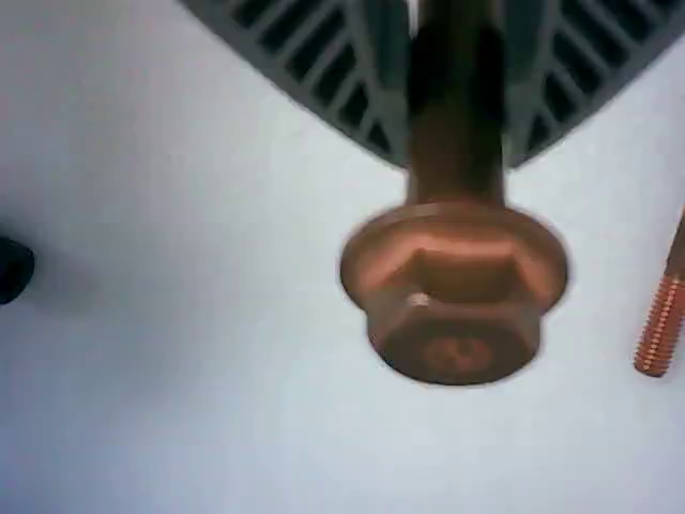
### Estimate the camera's range to the spot at pixel (505, 265).
6.5 centimeters

### Estimate the camera's range to the spot at pixel (397, 299).
6.5 centimeters

### Estimate the camera's range to the spot at pixel (271, 189).
27.9 centimeters

